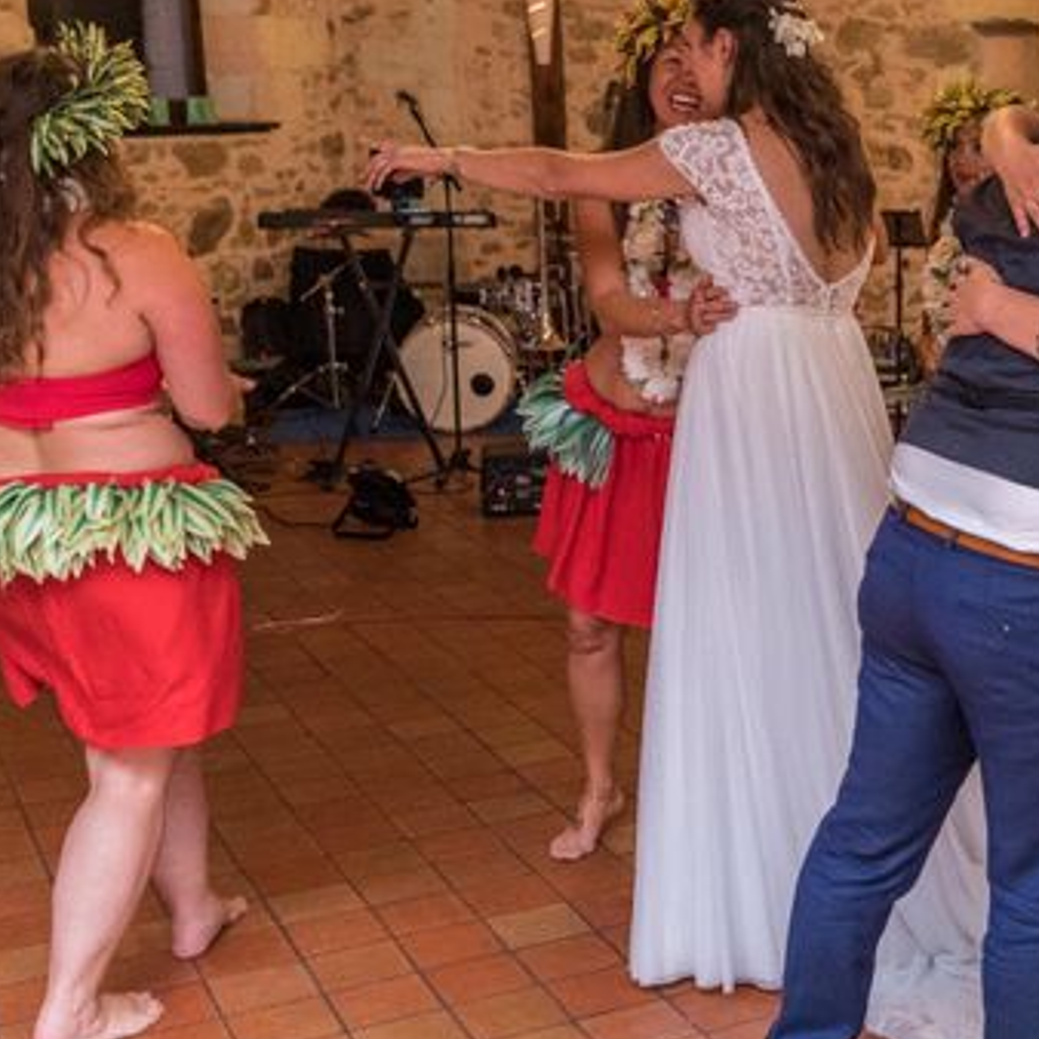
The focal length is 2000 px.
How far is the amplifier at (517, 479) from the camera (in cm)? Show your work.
Endpoints: (514, 440), (513, 518)
Physical size ≈ 28.8 cm
Size in pixels = √((514 − 513)² + (518 − 440)²) = 78 px
Depth = focal length × physical size / size in pixels = 2000 × 28.8 / 78 = 738.5 cm
